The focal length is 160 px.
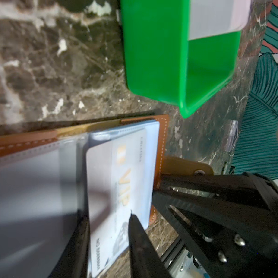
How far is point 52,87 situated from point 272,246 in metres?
0.157

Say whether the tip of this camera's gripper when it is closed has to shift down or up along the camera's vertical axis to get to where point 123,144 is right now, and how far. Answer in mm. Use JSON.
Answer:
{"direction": "up", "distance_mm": 45}

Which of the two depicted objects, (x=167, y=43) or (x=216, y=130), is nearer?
(x=167, y=43)

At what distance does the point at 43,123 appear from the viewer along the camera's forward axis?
6.4 cm

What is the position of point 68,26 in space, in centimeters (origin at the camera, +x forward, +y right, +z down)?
(6.4, -3.2, -4.7)

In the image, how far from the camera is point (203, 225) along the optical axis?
153 millimetres

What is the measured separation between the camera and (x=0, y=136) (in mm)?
51

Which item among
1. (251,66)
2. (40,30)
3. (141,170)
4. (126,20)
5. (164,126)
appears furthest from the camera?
(251,66)

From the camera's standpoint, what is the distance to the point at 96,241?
3.86 inches

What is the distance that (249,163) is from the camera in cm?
62.5

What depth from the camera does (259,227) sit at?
0.120 meters

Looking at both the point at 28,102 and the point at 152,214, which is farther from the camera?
the point at 152,214

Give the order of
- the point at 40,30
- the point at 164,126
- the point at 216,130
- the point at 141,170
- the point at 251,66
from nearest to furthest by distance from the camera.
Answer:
the point at 40,30, the point at 141,170, the point at 164,126, the point at 216,130, the point at 251,66

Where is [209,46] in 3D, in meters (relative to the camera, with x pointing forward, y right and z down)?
(0.139, 0.055, -0.070)

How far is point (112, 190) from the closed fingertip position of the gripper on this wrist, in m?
0.019

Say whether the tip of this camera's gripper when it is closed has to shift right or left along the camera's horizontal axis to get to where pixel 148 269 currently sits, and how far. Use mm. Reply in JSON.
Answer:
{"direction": "right", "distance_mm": 23}

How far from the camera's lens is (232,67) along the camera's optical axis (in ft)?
0.456

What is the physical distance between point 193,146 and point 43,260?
0.216m

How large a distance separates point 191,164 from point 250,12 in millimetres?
325

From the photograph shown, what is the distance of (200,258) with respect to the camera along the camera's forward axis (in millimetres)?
146

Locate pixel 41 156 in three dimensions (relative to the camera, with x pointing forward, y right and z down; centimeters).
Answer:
(6.4, -4.4, 0.8)

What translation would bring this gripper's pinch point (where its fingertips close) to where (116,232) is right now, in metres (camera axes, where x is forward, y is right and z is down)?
(0.021, 0.003, 0.016)

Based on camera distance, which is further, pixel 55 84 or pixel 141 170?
pixel 141 170

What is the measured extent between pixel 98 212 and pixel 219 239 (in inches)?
4.07

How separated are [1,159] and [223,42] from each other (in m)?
0.162

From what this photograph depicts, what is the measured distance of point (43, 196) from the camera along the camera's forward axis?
2.68 inches

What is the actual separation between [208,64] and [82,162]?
128mm
